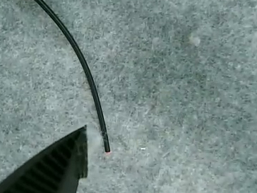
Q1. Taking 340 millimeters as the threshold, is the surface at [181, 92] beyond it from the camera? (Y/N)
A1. N

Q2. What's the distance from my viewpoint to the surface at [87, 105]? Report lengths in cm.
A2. 19.7 centimeters

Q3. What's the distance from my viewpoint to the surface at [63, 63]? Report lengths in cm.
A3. 19.3 centimeters

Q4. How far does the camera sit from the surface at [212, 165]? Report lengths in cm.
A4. 20.0 centimeters

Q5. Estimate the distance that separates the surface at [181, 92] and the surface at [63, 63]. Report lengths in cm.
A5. 7.4 centimeters

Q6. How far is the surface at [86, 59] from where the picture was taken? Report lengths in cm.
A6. 19.2 centimeters

